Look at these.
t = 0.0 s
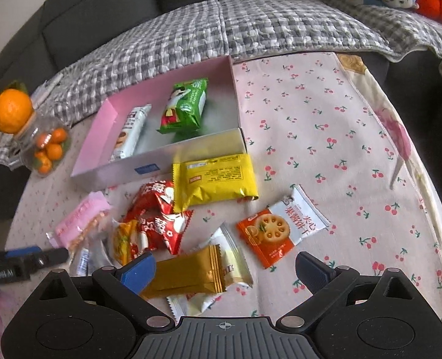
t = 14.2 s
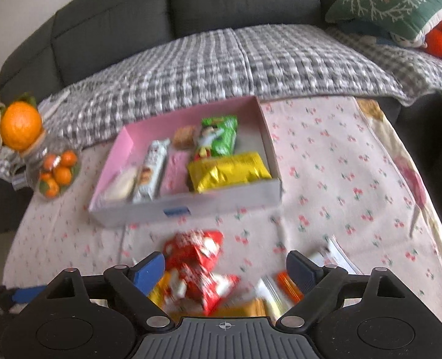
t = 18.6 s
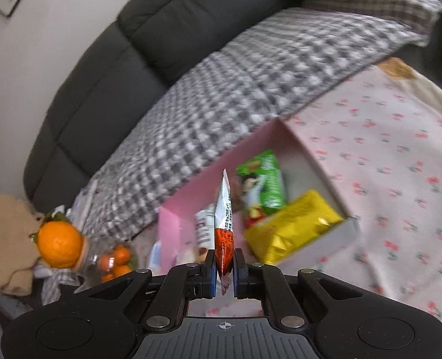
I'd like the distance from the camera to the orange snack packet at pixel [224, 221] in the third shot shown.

119 millimeters

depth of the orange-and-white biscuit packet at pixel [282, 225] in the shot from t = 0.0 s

197 millimeters

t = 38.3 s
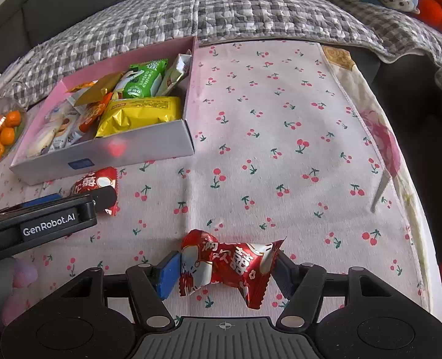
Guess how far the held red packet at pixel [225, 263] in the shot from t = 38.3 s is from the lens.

116 millimeters

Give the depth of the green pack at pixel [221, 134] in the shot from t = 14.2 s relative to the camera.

305 millimeters

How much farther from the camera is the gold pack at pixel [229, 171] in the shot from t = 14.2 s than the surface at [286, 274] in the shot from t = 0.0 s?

58 millimeters

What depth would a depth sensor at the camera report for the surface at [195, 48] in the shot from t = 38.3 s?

258 millimeters

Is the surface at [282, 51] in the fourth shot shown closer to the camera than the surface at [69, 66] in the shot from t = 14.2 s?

yes

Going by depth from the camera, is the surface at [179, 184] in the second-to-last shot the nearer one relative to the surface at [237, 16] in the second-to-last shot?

yes

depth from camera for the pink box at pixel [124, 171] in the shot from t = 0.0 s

277 millimeters

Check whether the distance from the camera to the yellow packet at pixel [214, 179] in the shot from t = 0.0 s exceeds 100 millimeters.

yes

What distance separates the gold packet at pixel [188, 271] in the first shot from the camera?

178 millimeters

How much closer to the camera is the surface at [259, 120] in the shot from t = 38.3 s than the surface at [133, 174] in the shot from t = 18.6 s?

244 millimeters

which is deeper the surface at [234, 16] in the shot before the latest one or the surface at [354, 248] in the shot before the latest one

the surface at [234, 16] in the shot before the latest one

